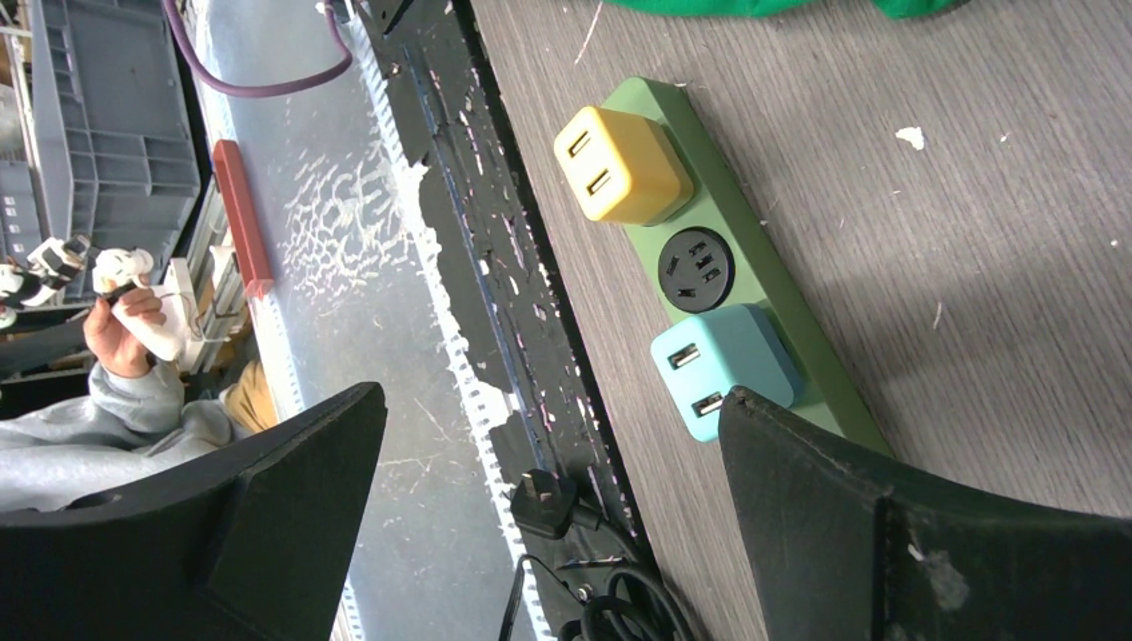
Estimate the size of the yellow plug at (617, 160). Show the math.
True size: about 5.3 cm
Edge pixels: (588, 107), (653, 224)
Size in the image = sqrt((653 - 588)^2 + (224 - 107)^2) = 134 px
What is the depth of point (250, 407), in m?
1.004
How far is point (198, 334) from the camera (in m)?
0.924
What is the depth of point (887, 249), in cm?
21.6
